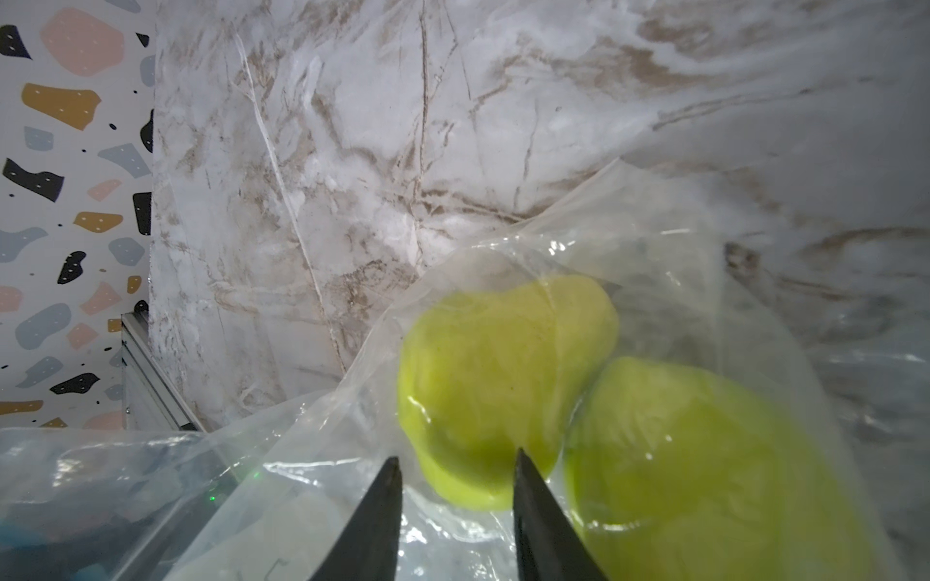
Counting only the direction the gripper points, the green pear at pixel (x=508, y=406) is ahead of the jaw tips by 0.7 centimeters.
